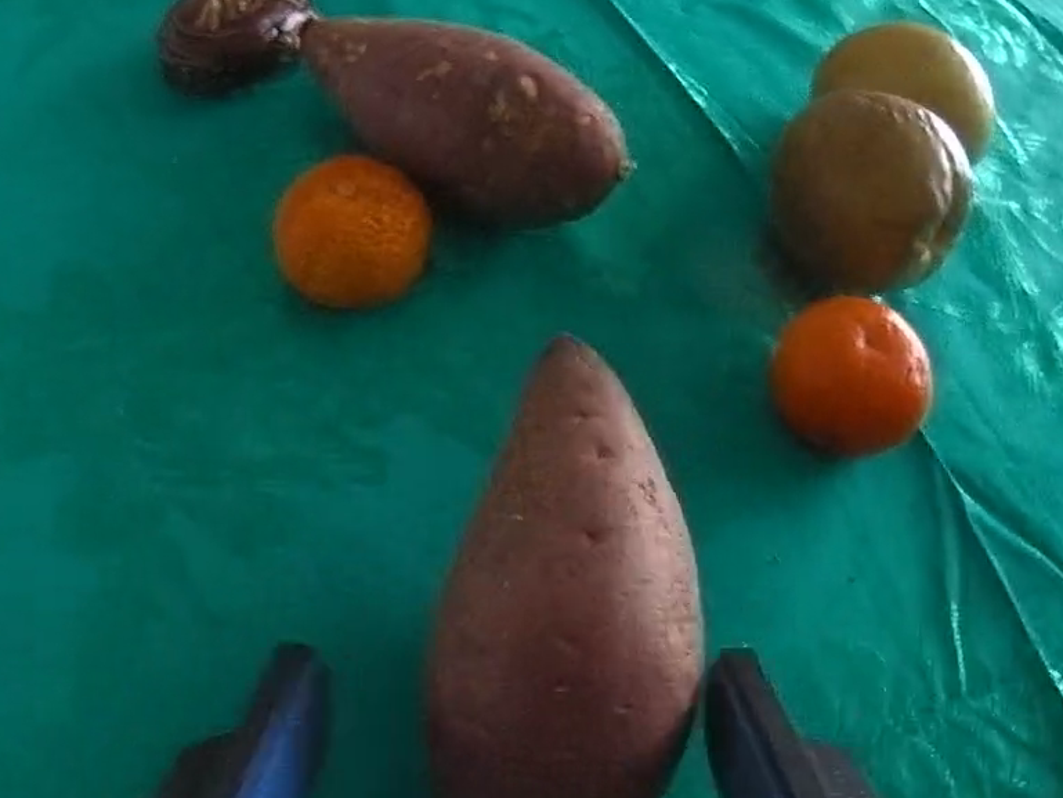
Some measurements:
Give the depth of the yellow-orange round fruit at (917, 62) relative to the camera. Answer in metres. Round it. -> 0.19 m, roughly.
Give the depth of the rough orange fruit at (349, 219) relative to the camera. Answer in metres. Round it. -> 0.16 m, roughly.
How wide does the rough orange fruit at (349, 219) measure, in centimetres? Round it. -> Just about 3 cm.
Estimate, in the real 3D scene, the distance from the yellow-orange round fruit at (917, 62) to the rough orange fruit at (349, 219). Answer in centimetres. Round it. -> 15 cm
